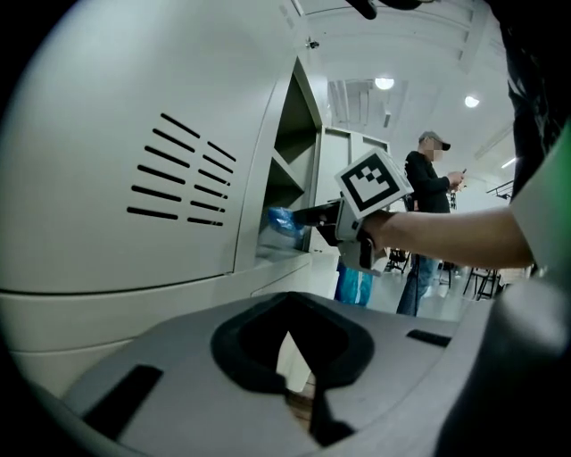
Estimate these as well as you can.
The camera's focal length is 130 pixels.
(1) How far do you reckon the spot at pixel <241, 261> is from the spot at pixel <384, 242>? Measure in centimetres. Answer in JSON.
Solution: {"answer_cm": 18.3}
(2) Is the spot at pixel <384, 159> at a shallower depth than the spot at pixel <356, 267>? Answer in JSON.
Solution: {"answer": true}
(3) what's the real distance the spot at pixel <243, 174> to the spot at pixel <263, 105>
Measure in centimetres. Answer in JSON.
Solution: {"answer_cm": 9.1}
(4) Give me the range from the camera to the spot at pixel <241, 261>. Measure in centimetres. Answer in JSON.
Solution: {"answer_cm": 12.6}
